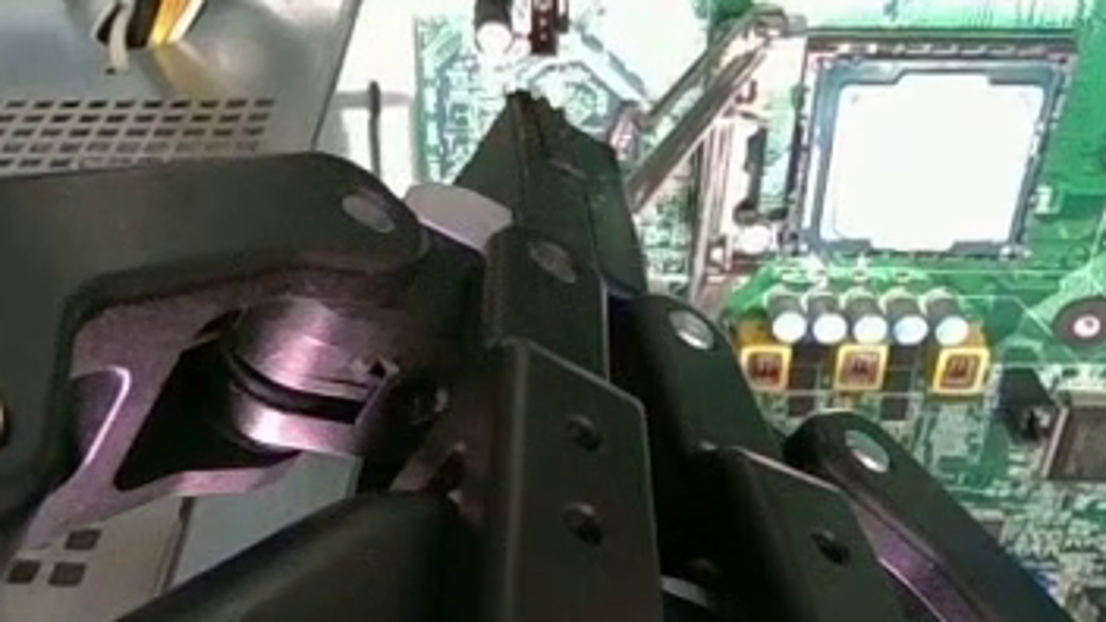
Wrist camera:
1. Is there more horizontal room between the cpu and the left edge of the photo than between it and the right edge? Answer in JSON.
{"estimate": "yes"}
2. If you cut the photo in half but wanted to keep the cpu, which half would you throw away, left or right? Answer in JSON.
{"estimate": "left"}
